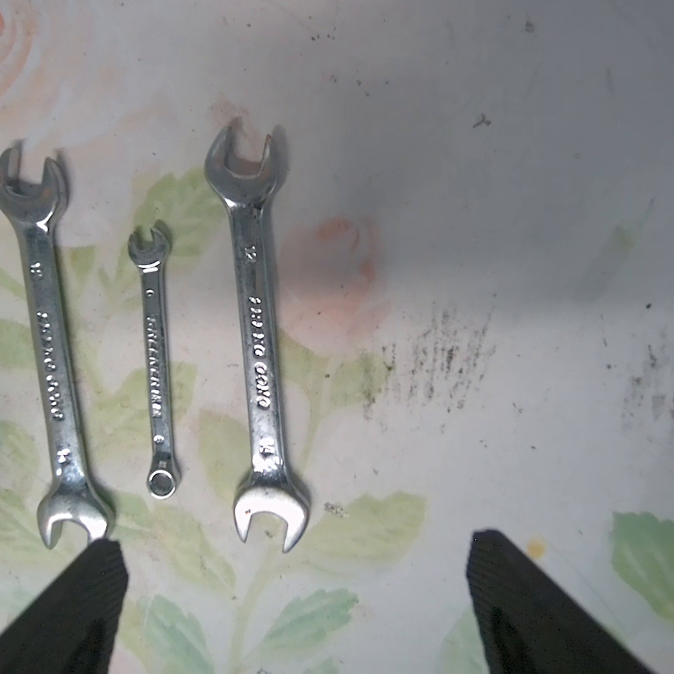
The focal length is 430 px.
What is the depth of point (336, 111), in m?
0.152
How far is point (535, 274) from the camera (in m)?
0.155
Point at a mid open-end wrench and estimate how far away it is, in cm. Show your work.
Pixel: (150, 255)
Edges: (148, 242), (160, 499)
Size in the image = √((160 − 148)² + (499 − 242)²) = 257 px
True size ≈ 9.5 cm
Distance = focal length × true size / size in the image = 430 × 9.5 / 257 = 15.9 cm
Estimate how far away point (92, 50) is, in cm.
15.4
